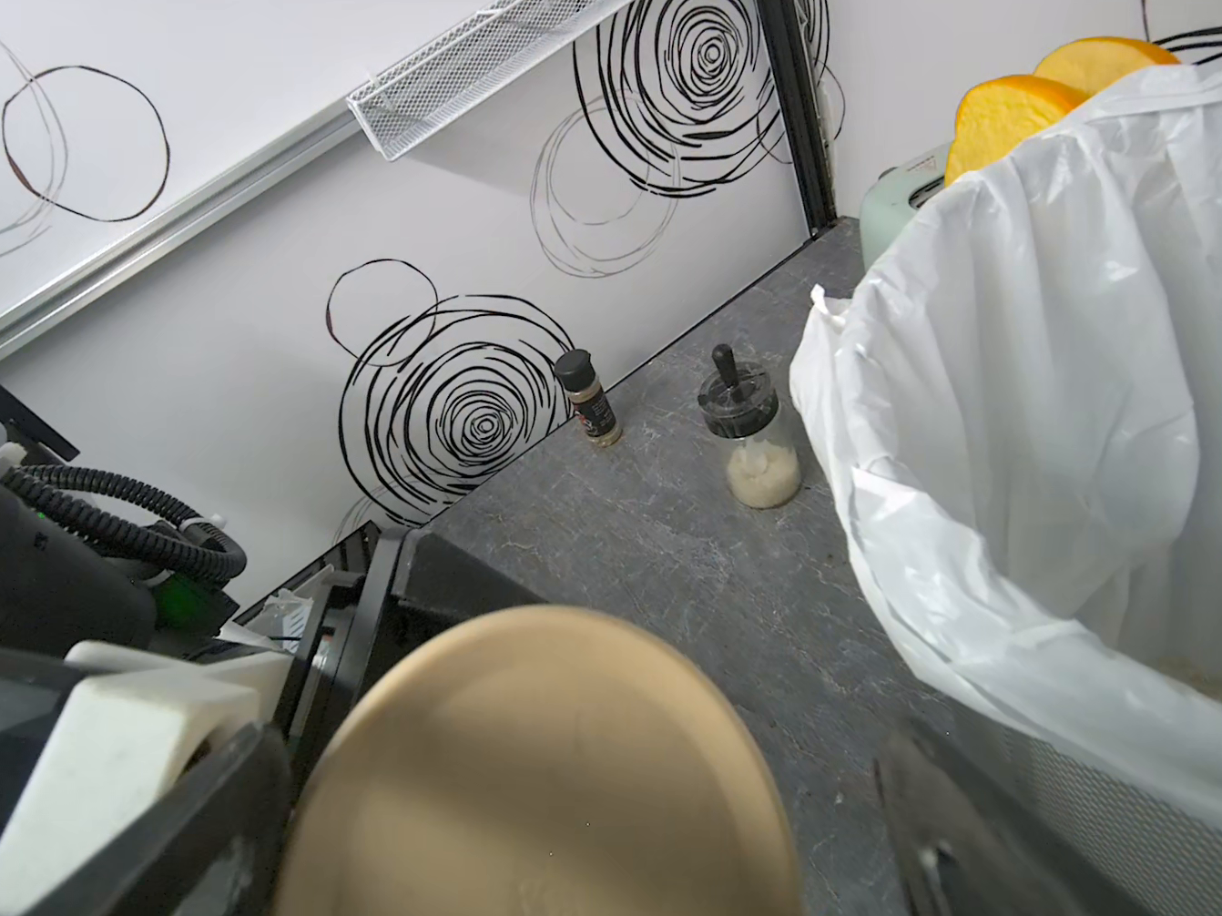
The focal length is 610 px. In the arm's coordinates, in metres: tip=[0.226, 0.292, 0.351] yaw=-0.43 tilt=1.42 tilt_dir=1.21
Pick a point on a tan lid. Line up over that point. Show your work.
Tan lid: pixel (542, 793)
Spot straight below the gripper: (590, 750)
Offset right in the picture ~ -0.008 m
Offset up in the picture ~ -0.004 m
Picture right, in the arm's axes = (cos(yaw), sin(yaw)) = (cos(-0.43), sin(-0.43)) = (0.909, -0.417)
Picture up, in the arm's axes = (-sin(yaw), cos(yaw)) = (0.417, 0.909)
Move = offset right * picture right + offset up * picture up = -0.008 * (0.909, -0.417) + (-0.004) * (0.417, 0.909) = (-0.009, 0.000) m
Target = tip + move = (0.226, 0.292) + (-0.009, 0.000) = (0.217, 0.292) m
Length of the move = sqrt((-0.009)**2 + 0.000**2) = 0.009 m
Lined up before the move (within 0.02 m)? 0.009 < 0.02, so yes
